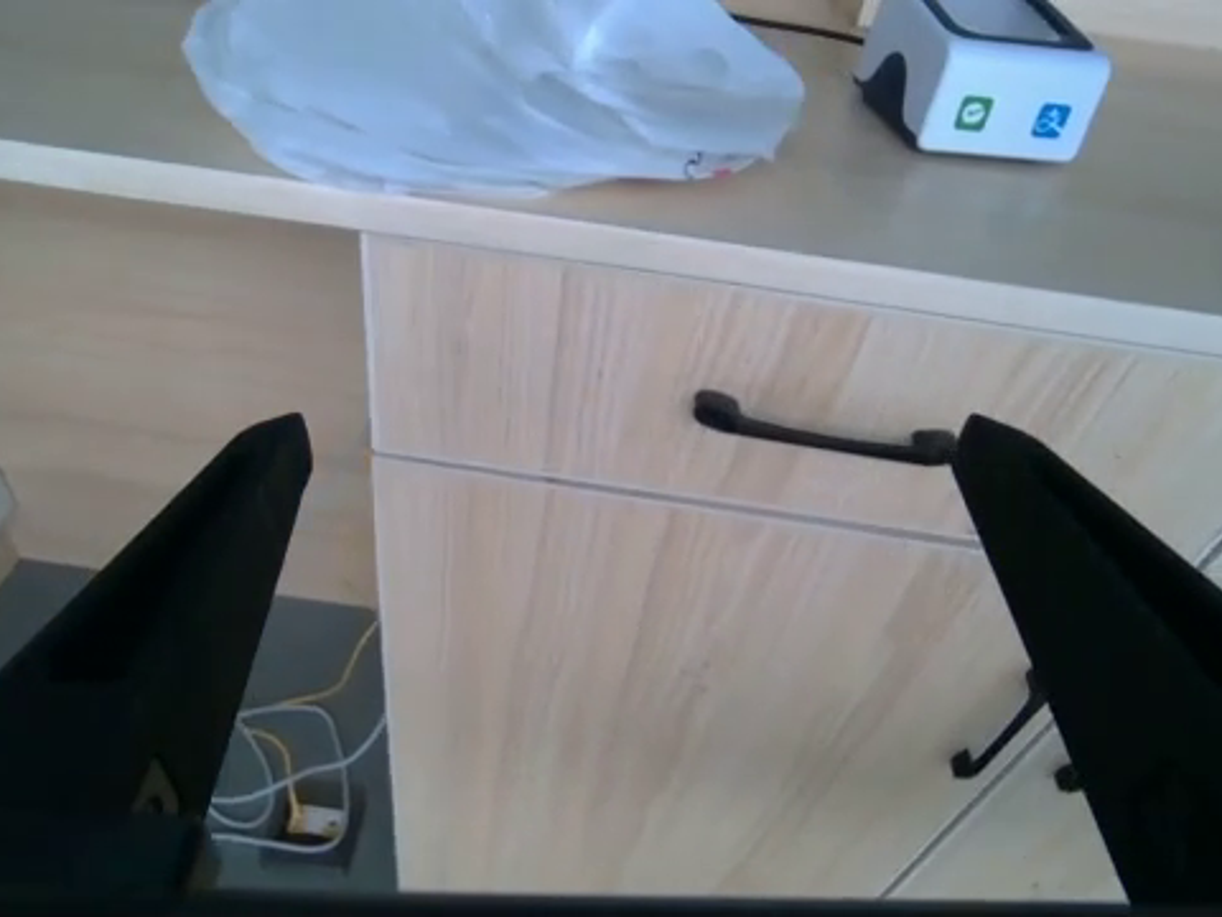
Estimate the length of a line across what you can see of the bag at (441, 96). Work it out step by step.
Real size ~ 26.1 cm
Opposite edges: (210, 96), (800, 96)
Size in pixels = 800 - 210 = 590 px
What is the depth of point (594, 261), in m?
0.383
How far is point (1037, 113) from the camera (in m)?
0.438
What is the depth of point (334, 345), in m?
1.063
